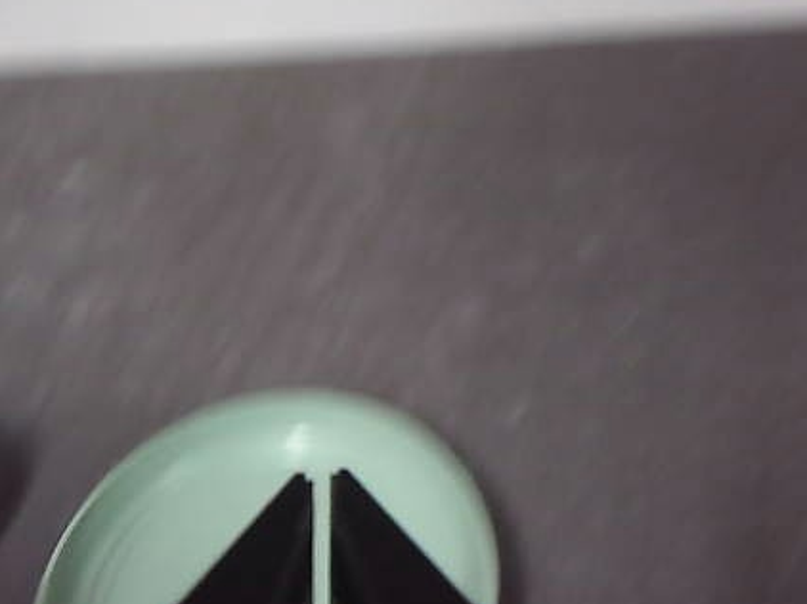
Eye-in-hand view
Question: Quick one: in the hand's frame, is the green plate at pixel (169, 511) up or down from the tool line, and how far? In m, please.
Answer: down by 0.183 meters

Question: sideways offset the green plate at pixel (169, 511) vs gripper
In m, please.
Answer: left by 0.074 meters

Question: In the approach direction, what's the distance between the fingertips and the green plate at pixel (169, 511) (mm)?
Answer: 255 millimeters

